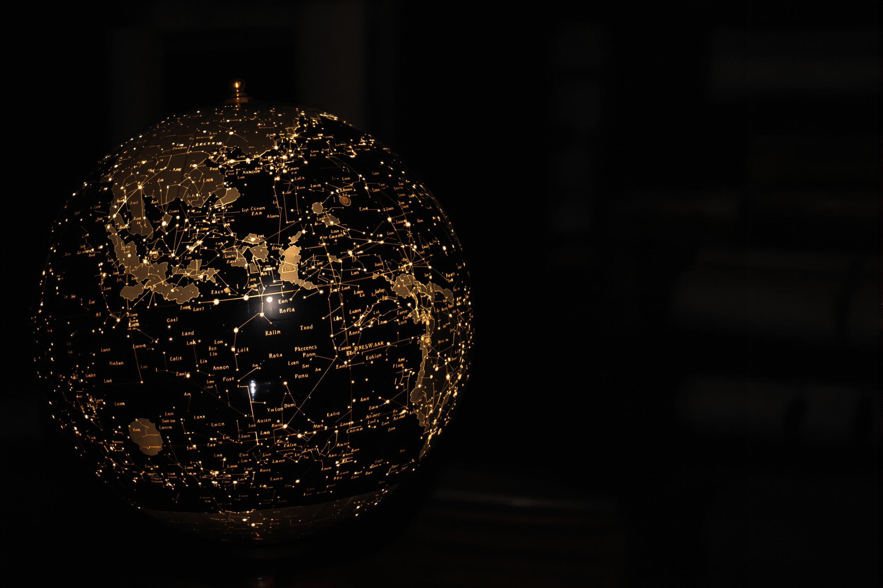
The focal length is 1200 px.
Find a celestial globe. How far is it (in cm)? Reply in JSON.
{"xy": [253, 321], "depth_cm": 80.1}
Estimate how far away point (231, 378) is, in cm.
80.2
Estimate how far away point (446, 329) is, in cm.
87.9
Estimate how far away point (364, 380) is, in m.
0.828
